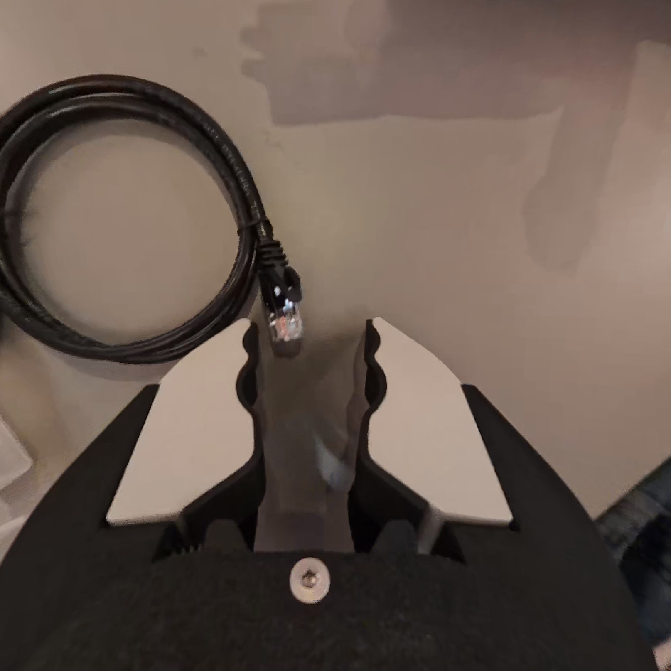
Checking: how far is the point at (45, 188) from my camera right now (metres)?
0.138 m.
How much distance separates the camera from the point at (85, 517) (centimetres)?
5.7 cm.
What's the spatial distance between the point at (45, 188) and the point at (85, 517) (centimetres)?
14.9 cm.
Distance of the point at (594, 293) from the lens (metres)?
0.166 m.
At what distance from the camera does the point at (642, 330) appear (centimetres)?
16.7 cm.
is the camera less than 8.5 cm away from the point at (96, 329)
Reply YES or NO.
NO.
